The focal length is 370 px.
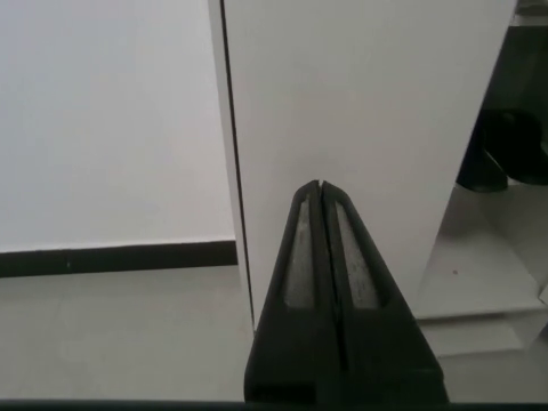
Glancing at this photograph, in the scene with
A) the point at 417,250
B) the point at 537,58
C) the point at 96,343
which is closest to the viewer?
the point at 417,250

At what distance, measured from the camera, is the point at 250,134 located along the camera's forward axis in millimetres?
372

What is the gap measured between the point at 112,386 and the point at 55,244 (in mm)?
345

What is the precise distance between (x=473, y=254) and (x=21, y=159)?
2.927 ft

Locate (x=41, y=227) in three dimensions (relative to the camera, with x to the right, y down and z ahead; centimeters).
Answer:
(-50.1, 4.8, 81.8)

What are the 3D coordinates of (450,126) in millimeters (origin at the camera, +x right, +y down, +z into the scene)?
(190, -86, 393)

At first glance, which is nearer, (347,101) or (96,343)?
(347,101)

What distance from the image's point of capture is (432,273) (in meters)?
0.690

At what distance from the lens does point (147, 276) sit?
88.0 centimetres

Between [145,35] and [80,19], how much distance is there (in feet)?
0.313

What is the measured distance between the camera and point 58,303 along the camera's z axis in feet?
2.749

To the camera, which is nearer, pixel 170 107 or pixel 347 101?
pixel 347 101

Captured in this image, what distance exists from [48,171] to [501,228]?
92.3 centimetres

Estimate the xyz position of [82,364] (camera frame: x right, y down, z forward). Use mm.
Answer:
(-373, 311, 733)

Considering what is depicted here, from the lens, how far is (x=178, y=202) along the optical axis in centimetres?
79.4

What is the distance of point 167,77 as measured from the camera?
25.01 inches

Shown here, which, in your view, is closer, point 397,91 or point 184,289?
point 397,91

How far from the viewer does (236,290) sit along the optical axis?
0.838 meters

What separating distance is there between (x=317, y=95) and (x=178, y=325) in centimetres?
61.3

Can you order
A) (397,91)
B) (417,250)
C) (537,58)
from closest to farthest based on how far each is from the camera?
(397,91)
(417,250)
(537,58)

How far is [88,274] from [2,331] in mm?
192

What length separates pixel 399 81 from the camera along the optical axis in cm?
35.6

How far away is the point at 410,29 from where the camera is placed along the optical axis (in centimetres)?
32.7
